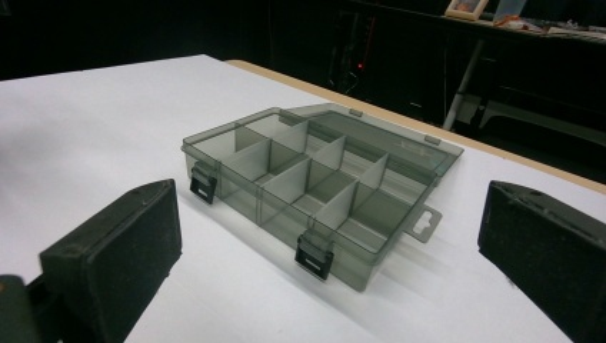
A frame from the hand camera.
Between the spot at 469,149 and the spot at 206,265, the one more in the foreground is the spot at 206,265.
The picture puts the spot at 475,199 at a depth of 323 millimetres.
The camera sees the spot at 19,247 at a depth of 211 millimetres.
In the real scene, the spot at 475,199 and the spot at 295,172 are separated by 198 millimetres, point to point.
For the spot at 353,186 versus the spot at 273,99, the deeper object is the spot at 273,99.
